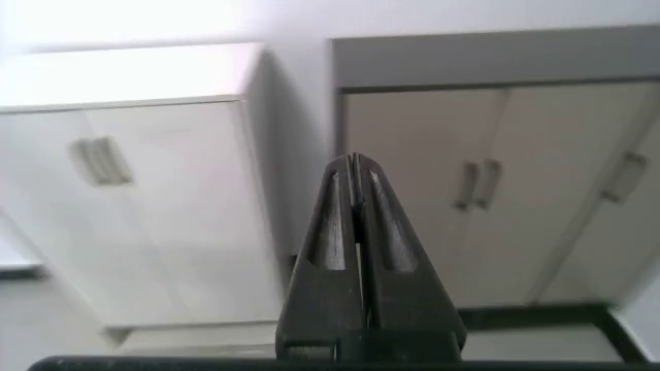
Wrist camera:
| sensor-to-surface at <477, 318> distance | 106.2 cm |
